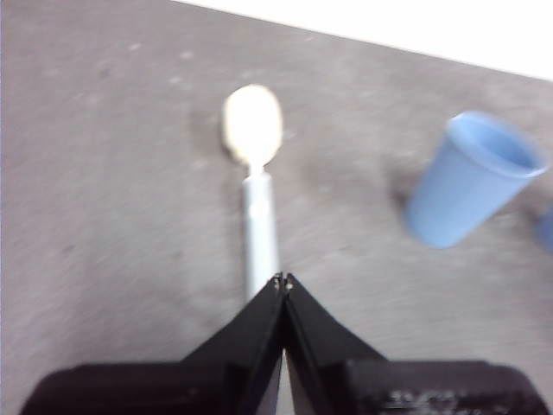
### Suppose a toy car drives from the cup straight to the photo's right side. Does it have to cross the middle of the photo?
No.

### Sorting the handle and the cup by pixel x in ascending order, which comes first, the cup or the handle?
The handle.

